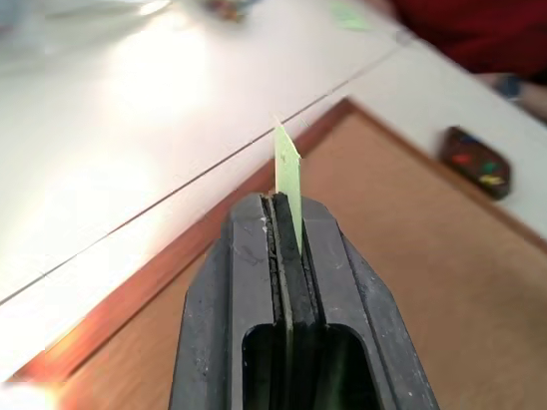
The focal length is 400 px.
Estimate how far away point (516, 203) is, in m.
0.446
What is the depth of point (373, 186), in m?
0.363
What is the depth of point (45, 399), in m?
0.178
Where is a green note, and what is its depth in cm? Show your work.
Pixel: (348, 19)
Opposite edges: (331, 8), (366, 30)
Size in pixels = √((366 − 331)² + (30 − 8)²) = 41 px
True size ≈ 7.2 cm
Distance from the camera = focal length × true size / size in pixels = 400 × 7.2 / 41 = 70.2 cm
